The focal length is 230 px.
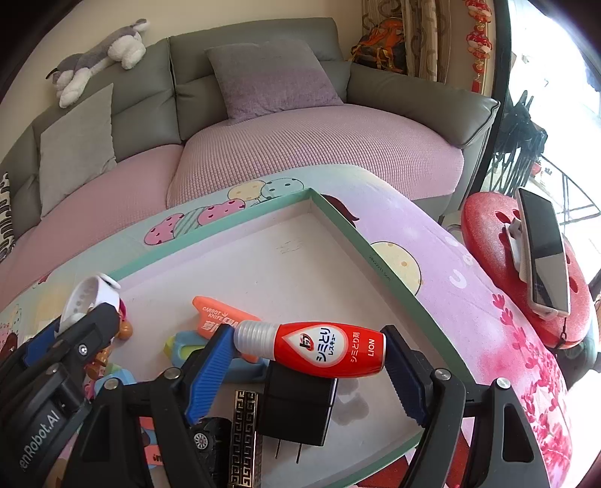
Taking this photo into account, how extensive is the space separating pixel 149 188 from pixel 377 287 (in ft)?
1.590

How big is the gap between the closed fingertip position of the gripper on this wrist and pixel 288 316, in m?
0.044

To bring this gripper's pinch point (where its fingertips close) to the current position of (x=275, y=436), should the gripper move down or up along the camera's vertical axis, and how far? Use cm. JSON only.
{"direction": "down", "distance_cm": 5.5}

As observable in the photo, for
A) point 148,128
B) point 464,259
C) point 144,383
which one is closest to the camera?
point 144,383

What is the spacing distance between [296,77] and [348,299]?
76.8 cm

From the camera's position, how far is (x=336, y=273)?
195 mm

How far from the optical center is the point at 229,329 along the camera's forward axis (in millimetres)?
106

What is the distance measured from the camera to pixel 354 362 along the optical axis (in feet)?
0.314

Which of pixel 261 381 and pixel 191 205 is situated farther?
pixel 191 205

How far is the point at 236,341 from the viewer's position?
10.8 cm

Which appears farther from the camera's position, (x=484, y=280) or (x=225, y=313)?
(x=484, y=280)

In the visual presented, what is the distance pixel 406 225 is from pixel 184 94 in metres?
0.892

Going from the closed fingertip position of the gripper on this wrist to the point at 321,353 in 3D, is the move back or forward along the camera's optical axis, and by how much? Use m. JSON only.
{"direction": "back", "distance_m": 0.031}

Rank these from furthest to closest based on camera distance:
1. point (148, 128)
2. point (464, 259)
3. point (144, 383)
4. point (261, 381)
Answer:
1. point (148, 128)
2. point (464, 259)
3. point (261, 381)
4. point (144, 383)

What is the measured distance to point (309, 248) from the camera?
0.215m

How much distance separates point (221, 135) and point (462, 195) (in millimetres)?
840

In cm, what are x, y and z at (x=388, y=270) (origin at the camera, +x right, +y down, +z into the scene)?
(6.1, 0.4, 16.2)

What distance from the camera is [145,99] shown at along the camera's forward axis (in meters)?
0.553

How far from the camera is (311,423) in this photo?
0.101m

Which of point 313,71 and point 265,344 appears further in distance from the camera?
point 313,71

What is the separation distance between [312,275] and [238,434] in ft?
0.444

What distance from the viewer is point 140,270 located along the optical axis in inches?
7.56

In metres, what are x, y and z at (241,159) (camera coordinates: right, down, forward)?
(-0.119, -0.198, 0.389)

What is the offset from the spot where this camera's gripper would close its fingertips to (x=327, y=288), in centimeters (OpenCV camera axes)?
(1.7, -1.8, 5.6)

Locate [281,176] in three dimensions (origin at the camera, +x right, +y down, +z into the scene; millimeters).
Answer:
(-34, -130, 320)

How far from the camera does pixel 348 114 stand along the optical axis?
0.567 meters

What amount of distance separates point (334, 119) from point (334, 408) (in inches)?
24.57
